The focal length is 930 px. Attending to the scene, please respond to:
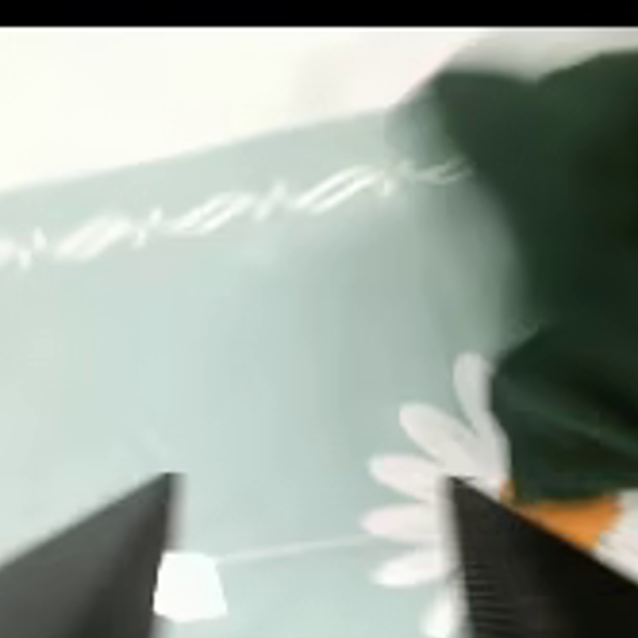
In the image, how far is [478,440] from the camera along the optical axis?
277mm

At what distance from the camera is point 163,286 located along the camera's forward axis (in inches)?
10.49

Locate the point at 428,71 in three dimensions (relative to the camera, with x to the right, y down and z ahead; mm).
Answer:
(28, -64, 241)

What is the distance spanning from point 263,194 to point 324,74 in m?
0.036

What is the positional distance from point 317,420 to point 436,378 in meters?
0.038

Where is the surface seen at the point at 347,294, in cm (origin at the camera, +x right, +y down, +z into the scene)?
(0.8, -0.7, 26.4)

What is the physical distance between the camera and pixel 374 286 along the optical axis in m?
0.262

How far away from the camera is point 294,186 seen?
0.254 metres

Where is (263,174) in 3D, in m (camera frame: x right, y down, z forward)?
(-0.015, -0.039, 0.253)

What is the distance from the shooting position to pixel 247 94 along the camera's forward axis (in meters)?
0.247

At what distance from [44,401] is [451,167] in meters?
0.141

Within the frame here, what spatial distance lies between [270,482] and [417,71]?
5.13 inches

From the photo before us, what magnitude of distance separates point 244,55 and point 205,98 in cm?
1.5

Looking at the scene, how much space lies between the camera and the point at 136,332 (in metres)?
0.272

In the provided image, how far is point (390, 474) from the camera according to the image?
28.3 centimetres

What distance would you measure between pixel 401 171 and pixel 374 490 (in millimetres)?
100

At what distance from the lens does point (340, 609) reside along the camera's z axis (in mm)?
304

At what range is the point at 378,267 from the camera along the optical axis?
0.260m
